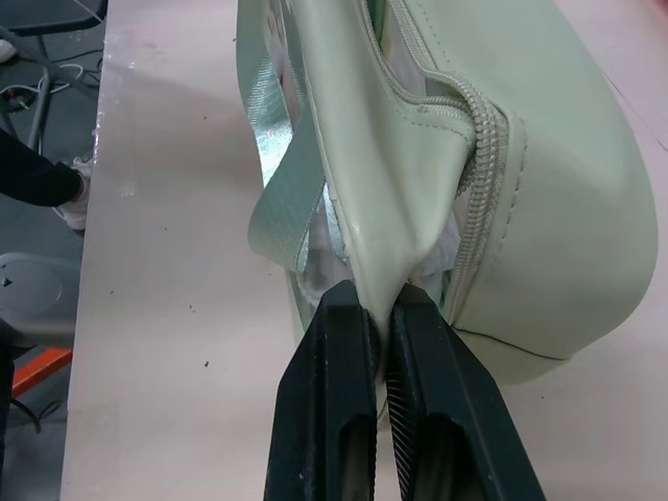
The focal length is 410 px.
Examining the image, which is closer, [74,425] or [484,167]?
[484,167]

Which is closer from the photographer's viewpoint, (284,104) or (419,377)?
(419,377)

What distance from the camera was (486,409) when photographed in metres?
0.061

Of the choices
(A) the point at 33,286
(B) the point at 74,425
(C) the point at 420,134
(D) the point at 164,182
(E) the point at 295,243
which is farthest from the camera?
(A) the point at 33,286

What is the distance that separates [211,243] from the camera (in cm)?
24.7

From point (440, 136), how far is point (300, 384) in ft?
0.182

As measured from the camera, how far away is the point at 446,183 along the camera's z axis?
80 mm

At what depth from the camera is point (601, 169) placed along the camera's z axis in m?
0.087

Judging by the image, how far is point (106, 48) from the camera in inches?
13.72

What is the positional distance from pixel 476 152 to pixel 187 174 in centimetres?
23.2

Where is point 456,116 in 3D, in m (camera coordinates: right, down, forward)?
(0.026, -0.027, 0.083)

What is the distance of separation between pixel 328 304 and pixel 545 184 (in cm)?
5.1

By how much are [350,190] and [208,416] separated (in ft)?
0.540

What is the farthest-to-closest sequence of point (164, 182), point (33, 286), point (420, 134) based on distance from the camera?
point (33, 286) > point (164, 182) > point (420, 134)

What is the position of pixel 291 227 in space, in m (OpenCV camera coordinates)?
(-0.013, -0.008, 0.143)

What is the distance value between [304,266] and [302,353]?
93 millimetres

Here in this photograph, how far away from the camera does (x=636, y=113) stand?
29.2 cm

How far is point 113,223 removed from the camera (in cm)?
25.7

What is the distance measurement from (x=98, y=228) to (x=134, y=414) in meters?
0.119

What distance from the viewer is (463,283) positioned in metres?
0.094

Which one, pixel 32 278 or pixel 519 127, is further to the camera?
pixel 32 278

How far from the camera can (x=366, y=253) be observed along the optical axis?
7.5 centimetres

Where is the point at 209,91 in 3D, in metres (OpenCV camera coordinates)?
(-0.092, -0.123, 0.317)
